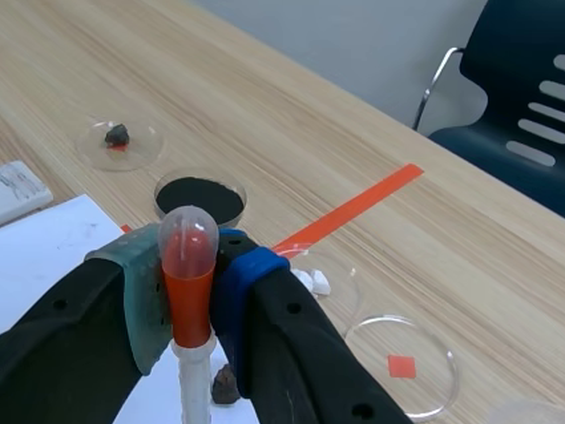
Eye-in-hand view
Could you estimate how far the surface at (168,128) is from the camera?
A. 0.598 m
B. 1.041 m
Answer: A. 0.598 m
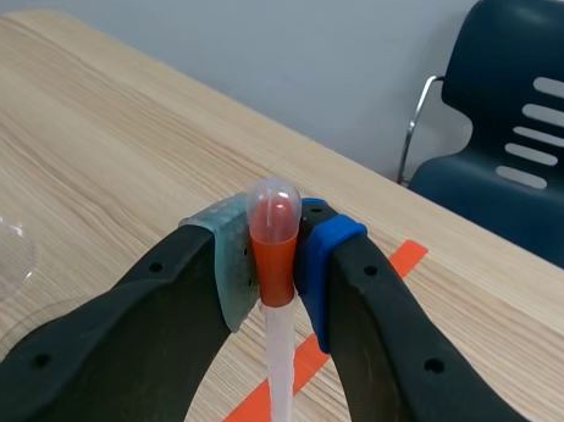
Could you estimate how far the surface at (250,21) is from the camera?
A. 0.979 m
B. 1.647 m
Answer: A. 0.979 m
